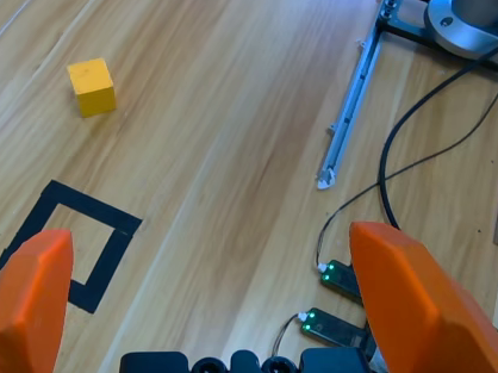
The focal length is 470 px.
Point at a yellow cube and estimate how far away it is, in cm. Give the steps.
Pixel: (91, 76)
Edge pixels: (86, 61), (99, 113)
Size in pixels = sqrt((99 - 86)^2 + (113 - 61)^2) = 54 px
Physical size: about 5.4 cm
Depth = focal length * physical size / size in pixels = 470 * 5.4 / 54 = 47.0 cm
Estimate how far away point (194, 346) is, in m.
0.414
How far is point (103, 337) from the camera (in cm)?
41.2
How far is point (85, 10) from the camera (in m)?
0.570
